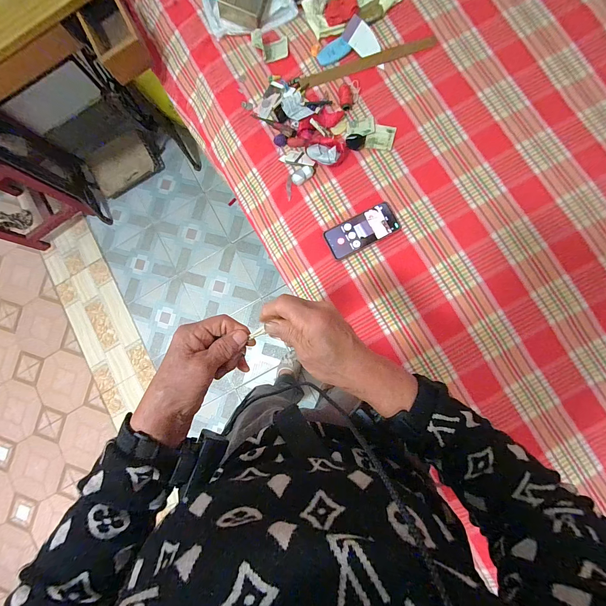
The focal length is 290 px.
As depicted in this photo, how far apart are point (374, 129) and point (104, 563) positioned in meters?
0.848

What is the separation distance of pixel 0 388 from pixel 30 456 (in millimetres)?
374

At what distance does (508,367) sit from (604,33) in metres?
0.790

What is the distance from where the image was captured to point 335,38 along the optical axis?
2.331 ft

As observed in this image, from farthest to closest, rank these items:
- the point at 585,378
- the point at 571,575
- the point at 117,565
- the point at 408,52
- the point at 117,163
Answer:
the point at 117,163 > the point at 408,52 > the point at 585,378 > the point at 117,565 > the point at 571,575

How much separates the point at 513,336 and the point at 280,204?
0.606 meters

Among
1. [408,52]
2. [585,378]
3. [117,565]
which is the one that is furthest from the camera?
[408,52]

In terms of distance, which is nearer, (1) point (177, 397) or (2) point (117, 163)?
(1) point (177, 397)

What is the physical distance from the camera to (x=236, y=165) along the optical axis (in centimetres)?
75.7

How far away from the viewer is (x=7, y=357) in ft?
4.953

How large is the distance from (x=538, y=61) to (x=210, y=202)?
1285 mm

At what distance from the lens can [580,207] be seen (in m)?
0.635

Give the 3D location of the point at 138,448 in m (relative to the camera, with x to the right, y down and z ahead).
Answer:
(-0.158, 0.140, 0.282)

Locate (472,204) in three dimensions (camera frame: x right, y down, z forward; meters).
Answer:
(0.380, -0.221, 0.658)

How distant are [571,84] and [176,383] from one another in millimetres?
1011

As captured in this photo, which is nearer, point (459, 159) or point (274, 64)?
point (459, 159)

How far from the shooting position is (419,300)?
0.658 meters

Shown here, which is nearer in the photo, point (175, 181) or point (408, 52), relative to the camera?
point (408, 52)

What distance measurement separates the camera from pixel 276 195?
2.406 ft

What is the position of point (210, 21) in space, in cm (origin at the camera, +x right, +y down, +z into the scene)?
(-24.1, -73.2, 76.2)

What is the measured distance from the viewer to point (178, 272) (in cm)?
144.7

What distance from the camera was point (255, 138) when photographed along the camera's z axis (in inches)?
28.96

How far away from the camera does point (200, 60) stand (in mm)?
774
